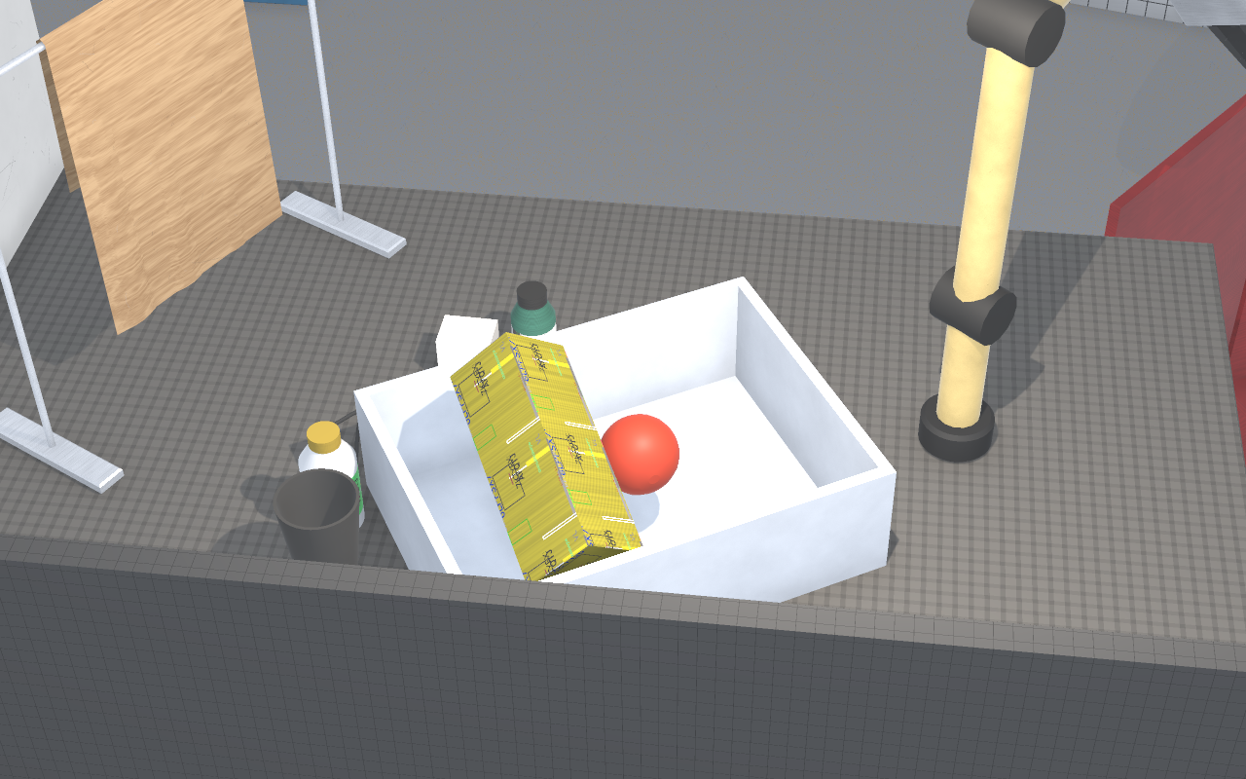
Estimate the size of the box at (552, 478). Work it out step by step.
Physical size ≈ 21.9 cm
Opposite edges: (500, 336), (584, 564)
Size in pixels = √((584 - 500)² + (564 - 336)²) = 243 px
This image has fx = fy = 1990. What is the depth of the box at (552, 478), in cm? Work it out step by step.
Distance = focal length × physical size / size in pixels = 1990 × 21.9 / 243 = 179.3 cm
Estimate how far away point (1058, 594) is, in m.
1.790
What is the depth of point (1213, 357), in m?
2.026
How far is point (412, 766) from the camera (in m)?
1.227
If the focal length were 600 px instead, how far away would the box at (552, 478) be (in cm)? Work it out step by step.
Distance = focal length × physical size / size in pixels = 600 × 21.9 / 243 = 54.1 cm
